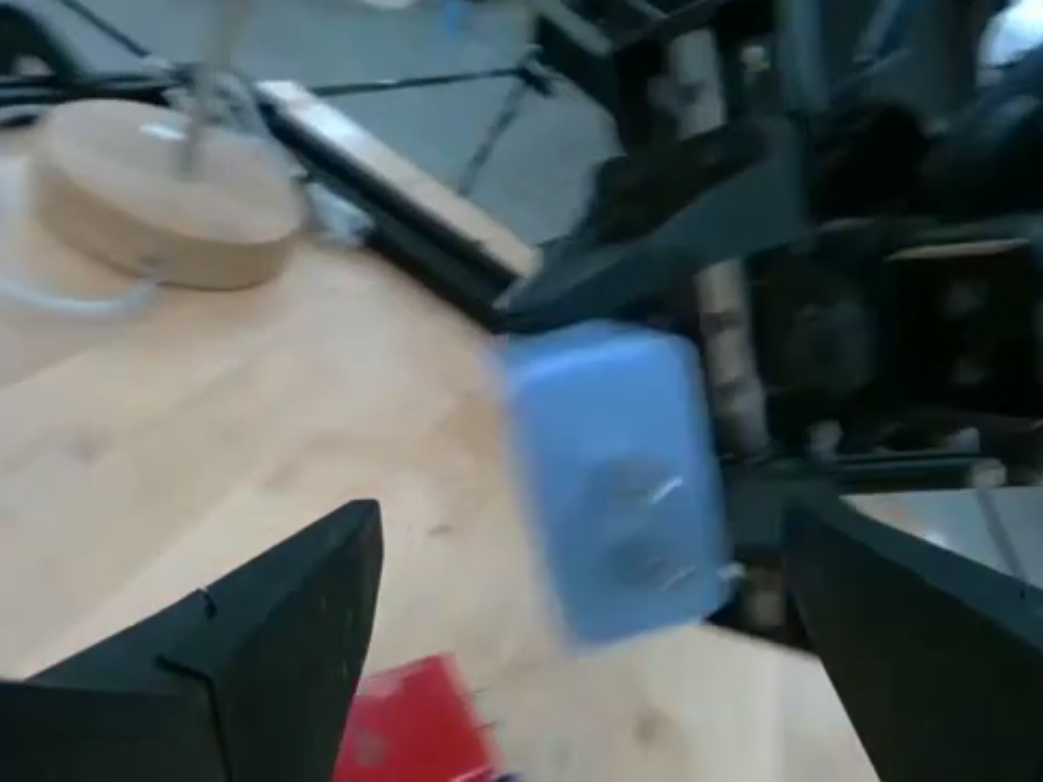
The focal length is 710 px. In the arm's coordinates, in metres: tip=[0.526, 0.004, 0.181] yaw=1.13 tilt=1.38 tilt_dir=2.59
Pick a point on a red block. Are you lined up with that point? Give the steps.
Red block: at (413, 739)
Spot straight below the gripper: (579, 520)
Offset right in the image ≈ 0.033 m, ignoring height (the point only appears left of the landing spot because of the viewpoint)
Offset up in the image ≈ 0.050 m, ignoring height (the point only appears below the landing spot because of the viewpoint)
Image right, in the arm's axes = (cos(yaw), sin(yaw)) = (cos(1.13), sin(1.13)) = (0.427, 0.904)
Image up, in the arm's axes = (-sin(yaw), cos(yaw)) = (-0.904, 0.427)
Move = offset right × image right + offset up × image up = 0.033 × (0.427, 0.904) + 0.050 × (-0.904, 0.427) = (-0.031, 0.051) m
New position = tip + move = (0.526, 0.004) + (-0.031, 0.051) = (0.495, 0.055) m
Distance to move = √((-0.031)² + 0.051²) = 0.060 m
Lined up (within 0.02 m)? 0.060 ≥ 0.02, so no
